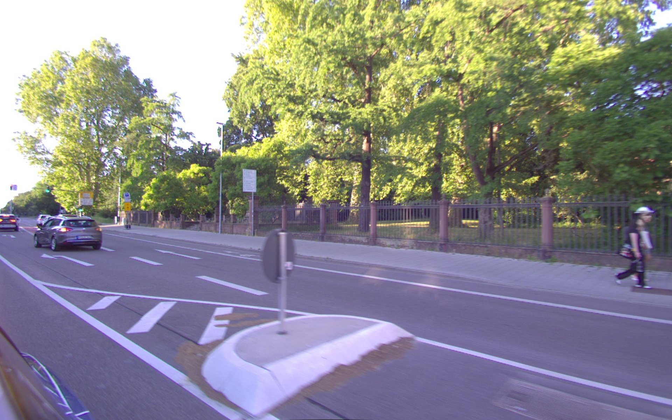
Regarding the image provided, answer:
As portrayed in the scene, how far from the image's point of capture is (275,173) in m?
27.6

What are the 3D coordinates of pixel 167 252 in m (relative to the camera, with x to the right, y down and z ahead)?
(-7.20, 1.87, 15.35)

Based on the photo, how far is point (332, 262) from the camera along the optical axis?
41.1 ft

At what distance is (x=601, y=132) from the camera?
31.9 feet

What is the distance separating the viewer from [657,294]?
7.14 metres

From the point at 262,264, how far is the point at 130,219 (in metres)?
45.6

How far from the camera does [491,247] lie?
41.1 ft

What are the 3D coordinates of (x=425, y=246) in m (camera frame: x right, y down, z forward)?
(3.93, 1.51, 14.50)

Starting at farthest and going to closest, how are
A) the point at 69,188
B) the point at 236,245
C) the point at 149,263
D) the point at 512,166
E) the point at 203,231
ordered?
the point at 69,188 > the point at 203,231 > the point at 236,245 > the point at 512,166 > the point at 149,263

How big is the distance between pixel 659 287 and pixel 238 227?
2331 cm

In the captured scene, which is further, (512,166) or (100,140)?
(100,140)

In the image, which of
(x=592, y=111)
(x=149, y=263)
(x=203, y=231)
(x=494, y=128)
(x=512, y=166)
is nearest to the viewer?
(x=592, y=111)

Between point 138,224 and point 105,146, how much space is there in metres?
17.4

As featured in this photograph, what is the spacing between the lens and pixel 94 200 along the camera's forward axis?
59380mm

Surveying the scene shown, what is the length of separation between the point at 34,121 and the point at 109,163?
11631mm

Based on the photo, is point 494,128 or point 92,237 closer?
point 494,128

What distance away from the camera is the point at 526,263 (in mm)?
10794

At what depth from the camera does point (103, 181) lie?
56370 mm

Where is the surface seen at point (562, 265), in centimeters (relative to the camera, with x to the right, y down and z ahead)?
(688, 164, 1035)

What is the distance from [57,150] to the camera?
48.4m

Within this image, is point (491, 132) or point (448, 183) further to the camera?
point (448, 183)

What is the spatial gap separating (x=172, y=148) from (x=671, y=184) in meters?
47.7

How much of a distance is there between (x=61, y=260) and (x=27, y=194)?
5358cm
